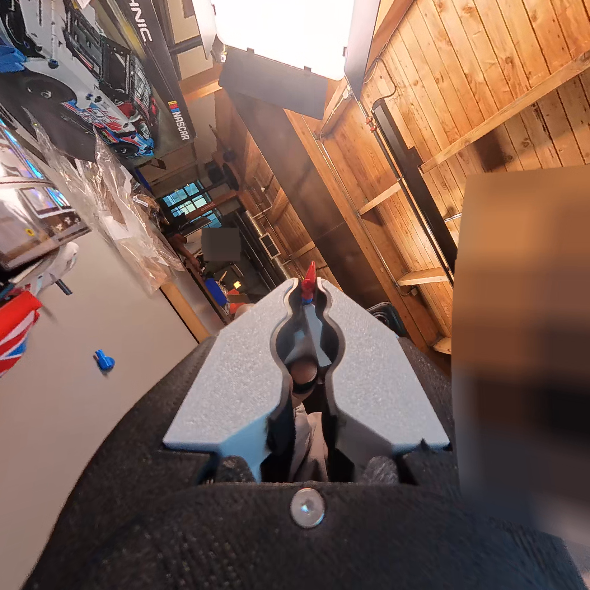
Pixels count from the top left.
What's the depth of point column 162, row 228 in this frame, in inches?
Maybe 127.4 in.

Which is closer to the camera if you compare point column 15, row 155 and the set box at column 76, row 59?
It's point column 15, row 155.

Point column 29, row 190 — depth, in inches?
Close to 4.6 in.

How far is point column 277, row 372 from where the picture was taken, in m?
I'd estimate 0.081 m.

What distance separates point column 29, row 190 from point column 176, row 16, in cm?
Straight line: 474.7 cm.

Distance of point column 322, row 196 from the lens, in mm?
Approximately 4336 mm.

